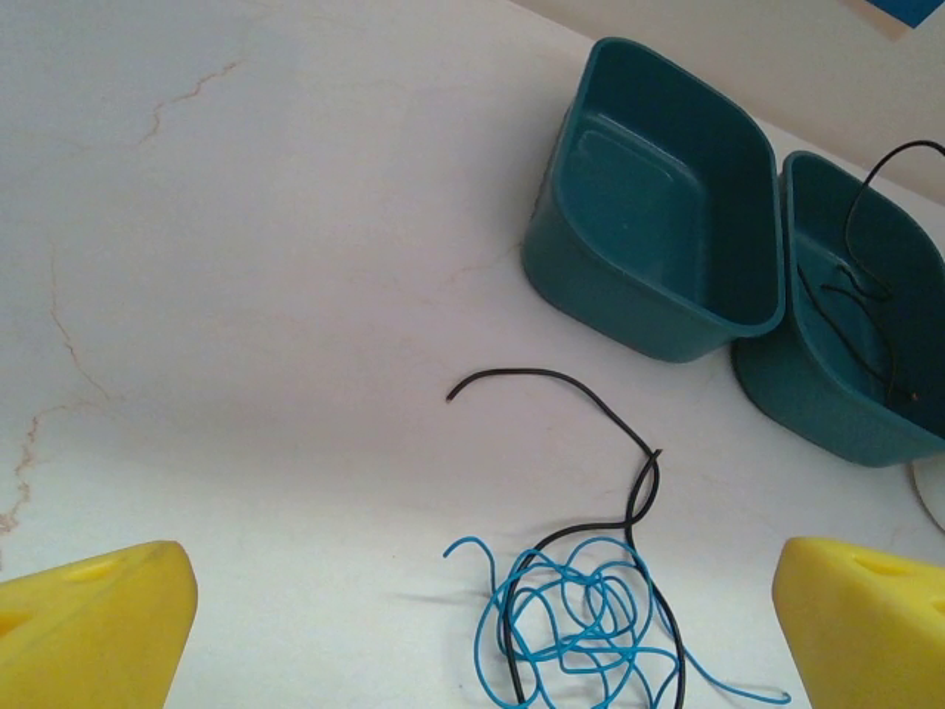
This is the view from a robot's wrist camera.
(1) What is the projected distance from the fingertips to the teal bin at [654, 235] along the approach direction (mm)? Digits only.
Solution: 364
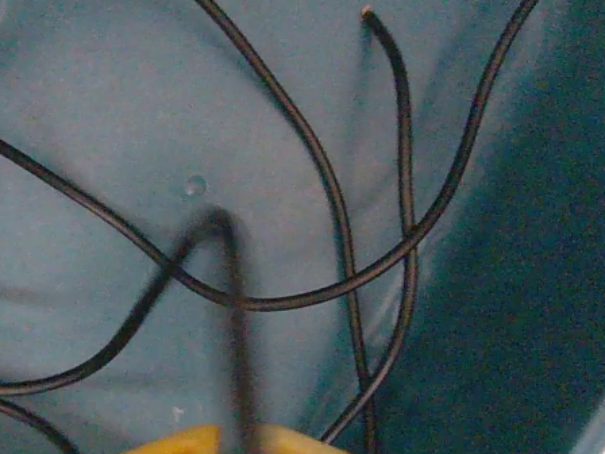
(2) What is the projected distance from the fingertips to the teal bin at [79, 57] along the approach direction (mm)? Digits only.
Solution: 73
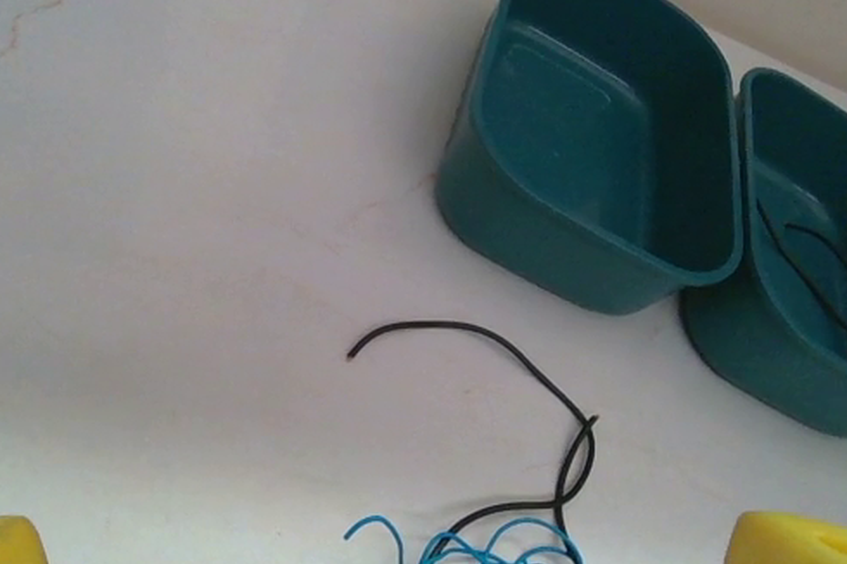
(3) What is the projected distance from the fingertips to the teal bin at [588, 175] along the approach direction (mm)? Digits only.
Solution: 355
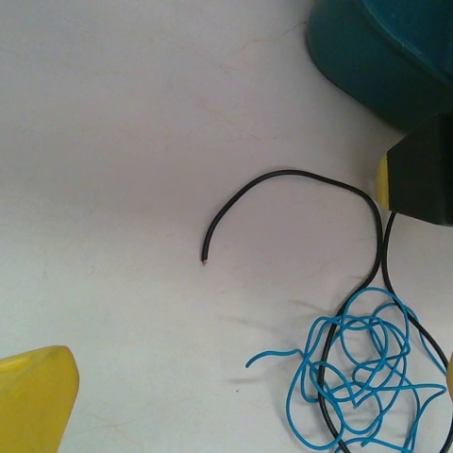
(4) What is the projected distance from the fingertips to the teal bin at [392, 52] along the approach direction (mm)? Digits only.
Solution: 172
